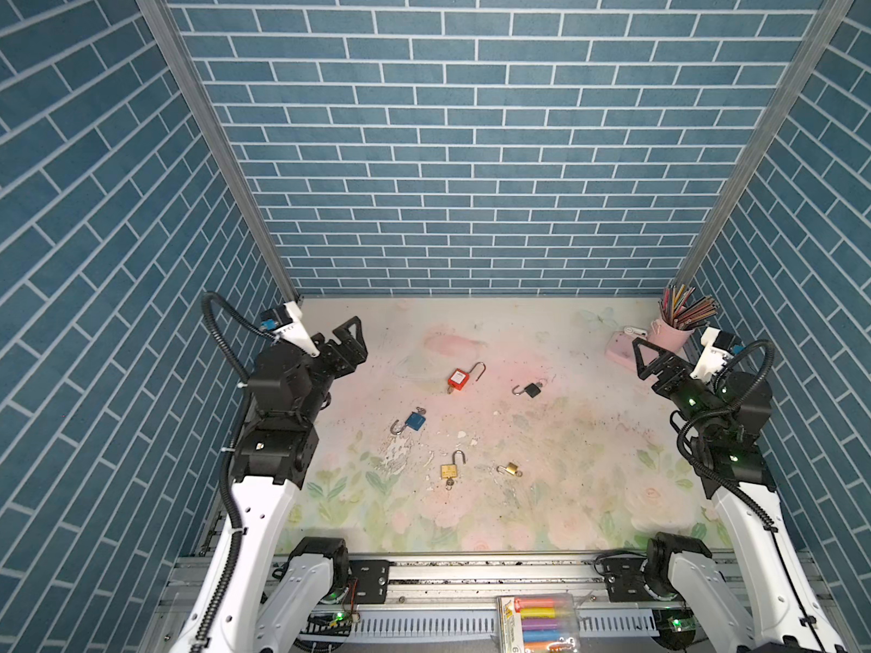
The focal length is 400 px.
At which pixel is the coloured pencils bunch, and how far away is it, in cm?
(679, 306), 106.0 cm
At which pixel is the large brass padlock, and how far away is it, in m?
(447, 470), 0.886 m
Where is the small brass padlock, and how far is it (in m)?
(512, 468), 0.891 m
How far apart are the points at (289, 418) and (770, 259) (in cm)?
100.5
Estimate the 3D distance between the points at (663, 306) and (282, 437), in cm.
90.8
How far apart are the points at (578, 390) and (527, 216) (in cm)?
47.4
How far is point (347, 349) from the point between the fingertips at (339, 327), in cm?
9.2
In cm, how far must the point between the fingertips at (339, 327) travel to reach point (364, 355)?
10.3
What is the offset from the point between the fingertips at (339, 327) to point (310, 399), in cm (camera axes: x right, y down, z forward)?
1.7, 9.8, -17.6
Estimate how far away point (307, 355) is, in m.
0.612
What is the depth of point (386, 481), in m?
0.876
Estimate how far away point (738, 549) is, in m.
0.488
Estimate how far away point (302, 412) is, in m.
0.538
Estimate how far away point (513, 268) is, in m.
1.183
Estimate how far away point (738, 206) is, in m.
0.994
